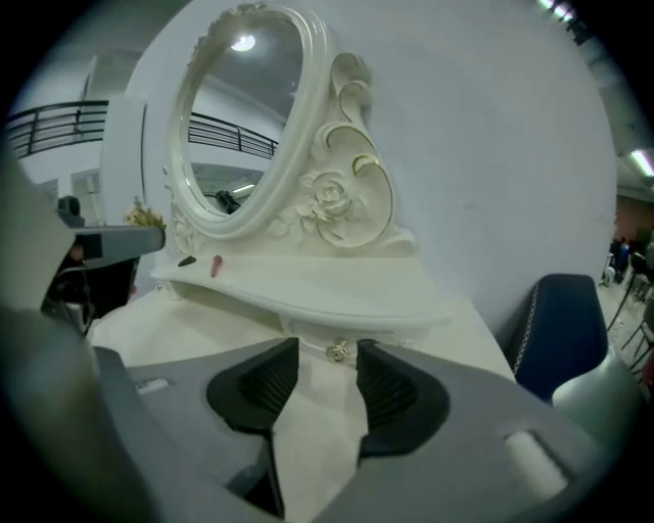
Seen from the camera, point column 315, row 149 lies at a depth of 0.19 metres.
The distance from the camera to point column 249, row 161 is 3.52 metres.
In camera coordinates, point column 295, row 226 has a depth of 0.25 metres.
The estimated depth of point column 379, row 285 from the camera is 0.16 metres.
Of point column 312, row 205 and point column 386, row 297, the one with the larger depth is point column 312, row 205.
